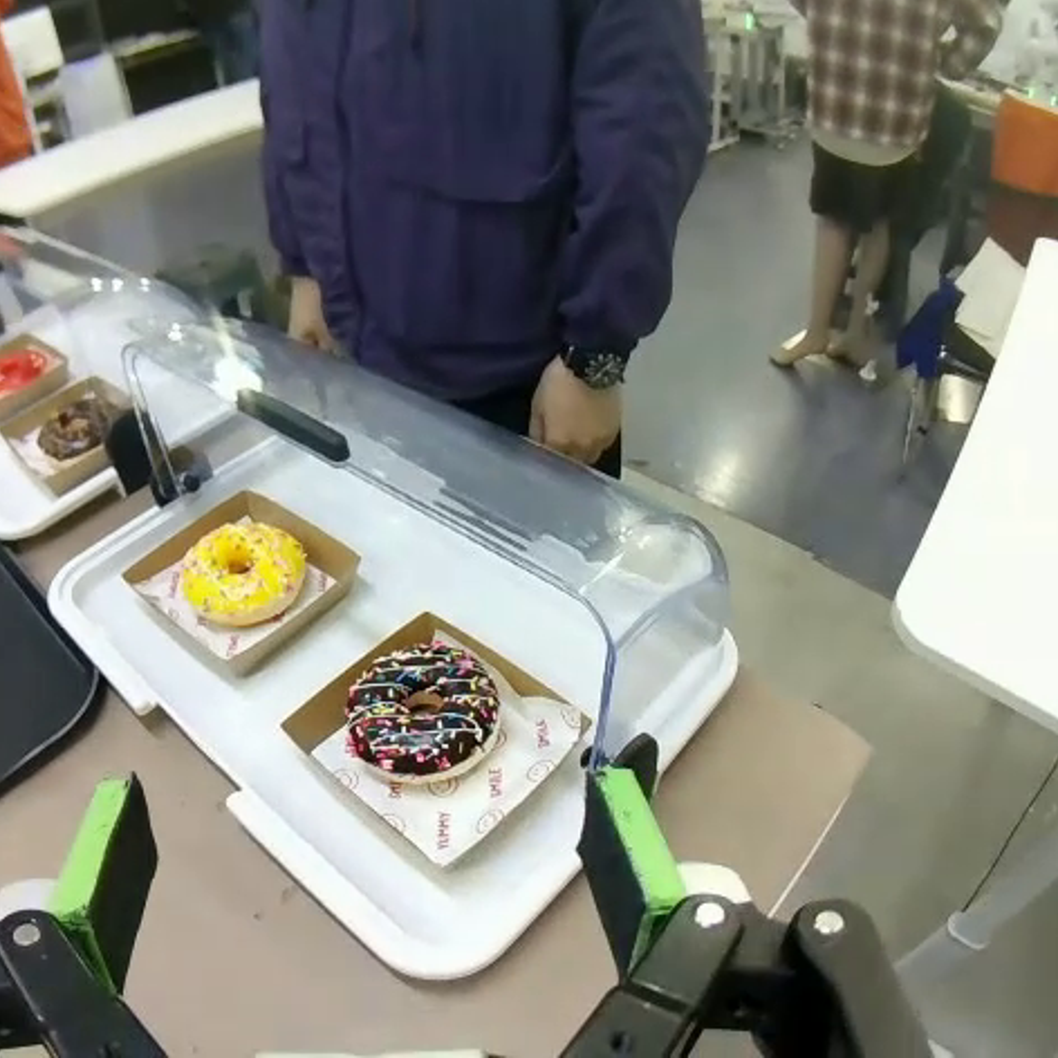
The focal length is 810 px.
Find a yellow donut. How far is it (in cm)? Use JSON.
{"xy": [245, 570], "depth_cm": 60.9}
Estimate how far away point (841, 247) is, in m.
2.10
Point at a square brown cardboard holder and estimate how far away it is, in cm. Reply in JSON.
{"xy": [323, 552], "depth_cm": 61.0}
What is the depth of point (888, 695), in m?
1.44
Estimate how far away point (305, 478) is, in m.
0.72
